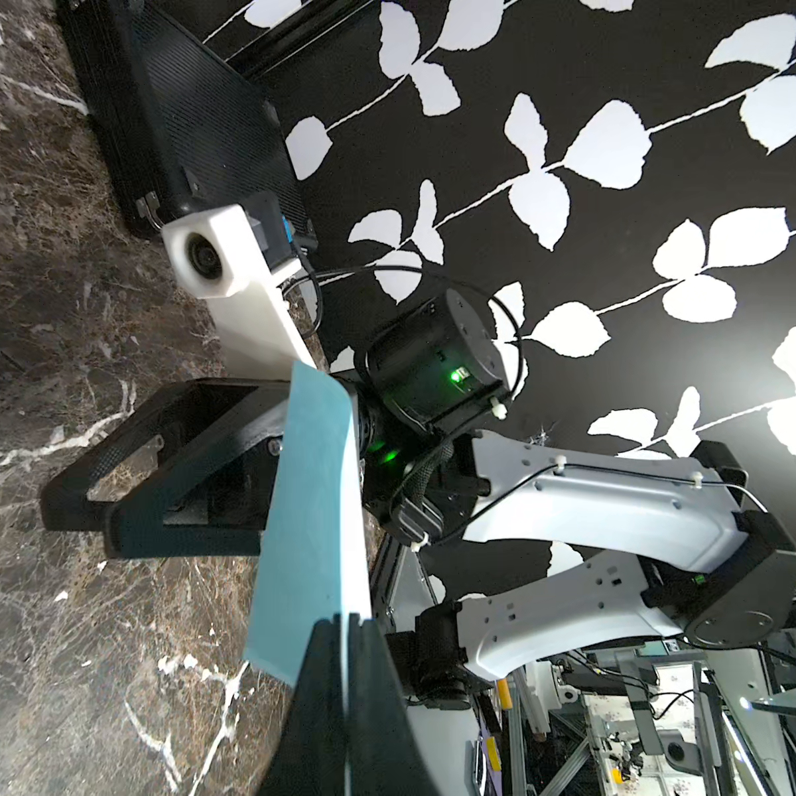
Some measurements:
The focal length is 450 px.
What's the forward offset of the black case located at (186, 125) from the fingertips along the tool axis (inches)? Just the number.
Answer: 15.9
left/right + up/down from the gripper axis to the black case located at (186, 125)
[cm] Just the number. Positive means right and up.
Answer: (-15.3, 10.3)
